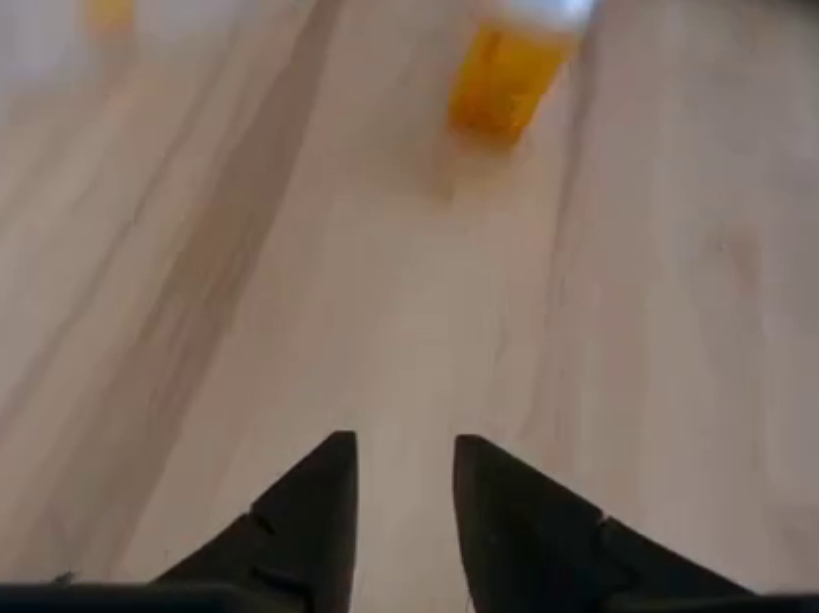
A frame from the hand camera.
For alignment with the pale yellow bottle at (517, 57), is a rightward move of the end effector required? (Y/N)
=> Y
vertical gripper-frame offset to the pale yellow bottle at (517, 57) (millimetres)?
=> Jog 82 mm up.
What forward distance along the tool axis separates the fingertips from the pale yellow bottle at (517, 57) (millimetres)?
=> Around 176 mm forward.
